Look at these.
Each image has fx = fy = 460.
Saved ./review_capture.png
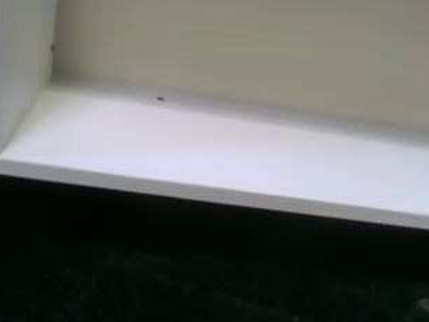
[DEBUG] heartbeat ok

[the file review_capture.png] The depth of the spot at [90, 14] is 0.43 m.
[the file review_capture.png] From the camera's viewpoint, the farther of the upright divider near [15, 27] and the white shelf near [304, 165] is the white shelf.
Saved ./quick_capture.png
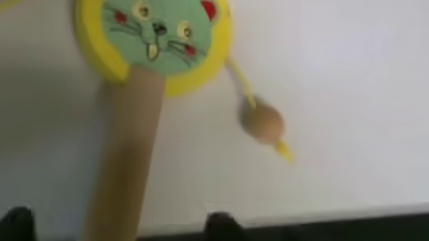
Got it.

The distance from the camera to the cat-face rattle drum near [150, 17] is 0.16 m.
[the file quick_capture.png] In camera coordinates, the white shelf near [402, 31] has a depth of 0.21 m.
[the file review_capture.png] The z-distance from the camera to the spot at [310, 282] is 0.37 m.
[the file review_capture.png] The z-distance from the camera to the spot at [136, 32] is 0.44 m.
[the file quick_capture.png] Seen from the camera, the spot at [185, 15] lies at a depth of 0.16 m.
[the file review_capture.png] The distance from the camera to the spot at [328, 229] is 0.44 m.
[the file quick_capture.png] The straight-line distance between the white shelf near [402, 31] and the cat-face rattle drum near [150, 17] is 0.12 m.
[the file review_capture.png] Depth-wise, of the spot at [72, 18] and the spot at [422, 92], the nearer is the spot at [72, 18].
